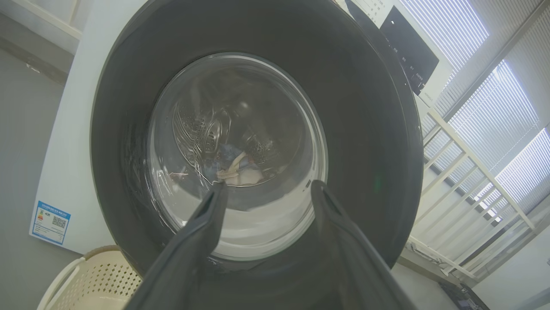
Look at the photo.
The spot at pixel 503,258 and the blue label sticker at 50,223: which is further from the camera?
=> Looks like the spot at pixel 503,258.
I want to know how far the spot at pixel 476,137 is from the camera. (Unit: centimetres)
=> I'd say 132.6 cm.
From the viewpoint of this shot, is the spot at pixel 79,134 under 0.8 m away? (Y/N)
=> Y
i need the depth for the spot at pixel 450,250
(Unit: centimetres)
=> I'd say 177.8 cm.
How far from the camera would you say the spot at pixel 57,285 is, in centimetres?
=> The spot at pixel 57,285 sits about 30.7 cm away.
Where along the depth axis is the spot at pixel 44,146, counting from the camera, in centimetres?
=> I'd estimate 59.1 cm.
